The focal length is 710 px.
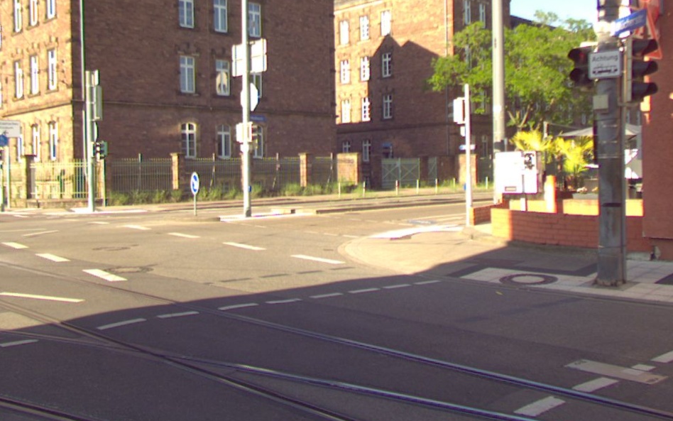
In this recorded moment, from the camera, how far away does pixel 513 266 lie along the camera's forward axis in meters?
11.4

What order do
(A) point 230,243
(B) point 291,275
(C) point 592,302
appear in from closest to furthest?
(C) point 592,302
(B) point 291,275
(A) point 230,243

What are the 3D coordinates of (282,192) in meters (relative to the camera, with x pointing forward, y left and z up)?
(43.60, 3.39, 1.12)

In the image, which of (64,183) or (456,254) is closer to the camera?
(456,254)

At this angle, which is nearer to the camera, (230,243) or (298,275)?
(298,275)

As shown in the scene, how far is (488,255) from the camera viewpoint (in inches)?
493

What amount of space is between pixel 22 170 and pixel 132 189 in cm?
584

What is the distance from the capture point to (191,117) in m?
41.0

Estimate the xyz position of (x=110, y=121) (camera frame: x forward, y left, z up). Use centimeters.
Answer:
(3714, 1221, 468)

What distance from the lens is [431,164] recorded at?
192ft

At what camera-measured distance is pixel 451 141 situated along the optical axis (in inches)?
2388

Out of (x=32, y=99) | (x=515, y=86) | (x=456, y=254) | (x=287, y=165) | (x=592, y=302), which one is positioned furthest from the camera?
(x=515, y=86)

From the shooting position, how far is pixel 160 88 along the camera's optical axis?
3929cm

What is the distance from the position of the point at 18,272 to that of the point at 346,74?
196 ft

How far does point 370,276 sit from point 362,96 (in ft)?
188

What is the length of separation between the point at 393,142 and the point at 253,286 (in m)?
56.0

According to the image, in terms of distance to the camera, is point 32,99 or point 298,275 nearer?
point 298,275

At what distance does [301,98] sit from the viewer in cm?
4750

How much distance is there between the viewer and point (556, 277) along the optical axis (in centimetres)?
1045

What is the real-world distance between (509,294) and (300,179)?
3605 centimetres

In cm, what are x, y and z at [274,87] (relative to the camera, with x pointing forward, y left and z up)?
(4568, 409, 781)

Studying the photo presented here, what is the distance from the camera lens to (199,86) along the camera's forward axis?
4137 centimetres

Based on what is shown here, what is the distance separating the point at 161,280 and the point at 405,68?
182ft
